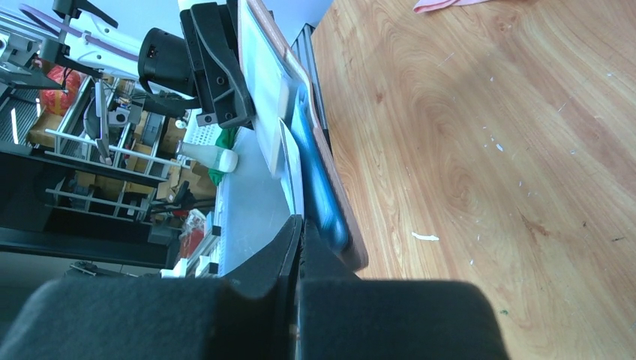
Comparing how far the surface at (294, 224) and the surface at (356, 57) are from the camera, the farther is the surface at (356, 57).
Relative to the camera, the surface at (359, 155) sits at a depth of 44.6 centimeters.
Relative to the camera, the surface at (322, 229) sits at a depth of 13.3 centimeters.
